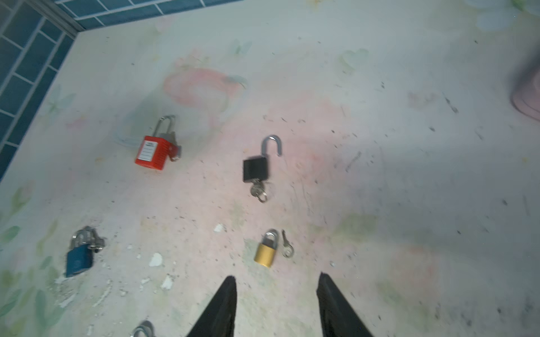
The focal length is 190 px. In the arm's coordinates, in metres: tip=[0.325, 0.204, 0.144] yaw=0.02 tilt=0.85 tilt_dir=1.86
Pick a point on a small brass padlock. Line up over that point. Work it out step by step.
Small brass padlock: pixel (267, 248)
Going straight down, the gripper lands at: (307, 265)
Gap right in the picture ≈ -0.043 m
Gap up in the picture ≈ 0.017 m
Picture right, in the arm's axes = (cos(yaw), sin(yaw)) = (cos(0.02), sin(0.02)) = (1.000, 0.020)
Picture up, in the arm's axes = (-sin(yaw), cos(yaw)) = (-0.020, 1.000)
Move = gap right × picture right + gap up × picture up = -0.043 × (1.000, 0.020) + 0.017 × (-0.020, 1.000) = (-0.043, 0.016) m
Target = tip + move = (0.325, 0.204) + (-0.043, 0.016) = (0.282, 0.220) m
Length of the move = √((-0.043)² + 0.016²) = 0.046 m
Lined up before the move (within 0.02 m)? 0.046 ≥ 0.02, so no
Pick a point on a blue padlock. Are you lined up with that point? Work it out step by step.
Blue padlock: pixel (87, 243)
Going straight down, the gripper lands at: (307, 265)
Gap right in the picture ≈ -0.340 m
Gap up in the picture ≈ 0.026 m
Picture right, in the arm's axes = (cos(yaw), sin(yaw)) = (cos(0.02), sin(0.02)) = (1.000, 0.020)
Picture up, in the arm's axes = (-sin(yaw), cos(yaw)) = (-0.020, 1.000)
Move = gap right × picture right + gap up × picture up = -0.340 × (1.000, 0.020) + 0.026 × (-0.020, 1.000) = (-0.341, 0.019) m
Target = tip + move = (0.325, 0.204) + (-0.341, 0.019) = (-0.016, 0.223) m
Length of the move = √((-0.341)² + 0.019²) = 0.342 m
Lined up (within 0.02 m)? 0.342 ≥ 0.02, so no
